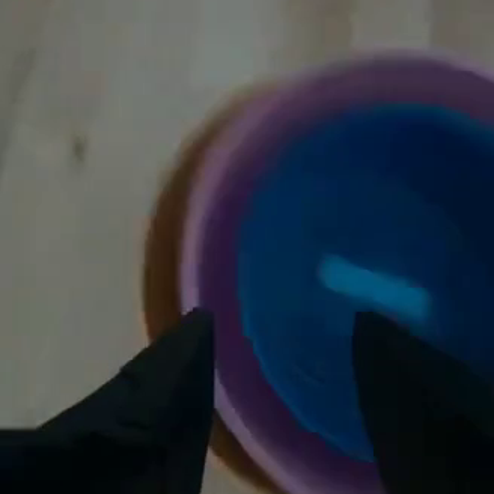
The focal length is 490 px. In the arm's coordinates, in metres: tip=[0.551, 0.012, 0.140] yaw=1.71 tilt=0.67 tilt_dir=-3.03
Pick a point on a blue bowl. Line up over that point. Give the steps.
Blue bowl: at (467, 231)
Going straight down, the gripper lands at: (246, 369)
Offset right in the image ~ 0.087 m
Offset up in the image ~ 0.051 m
Image right, in the arm's axes = (cos(yaw), sin(yaw)) = (cos(1.71), sin(1.71)) = (-0.139, 0.990)
Image up, in the arm's axes = (-sin(yaw), cos(yaw)) = (-0.990, -0.139)
Move = offset right * image right + offset up * image up = 0.087 * (-0.139, 0.990) + 0.051 * (-0.990, -0.139) = (-0.063, 0.079) m
New position = tip + move = (0.551, 0.012) + (-0.063, 0.079) = (0.488, 0.091) m
Distance to move = sqrt((-0.063)**2 + 0.079**2) = 0.101 m
Lined up already (within 0.02 m)? 0.101 >= 0.02, so no
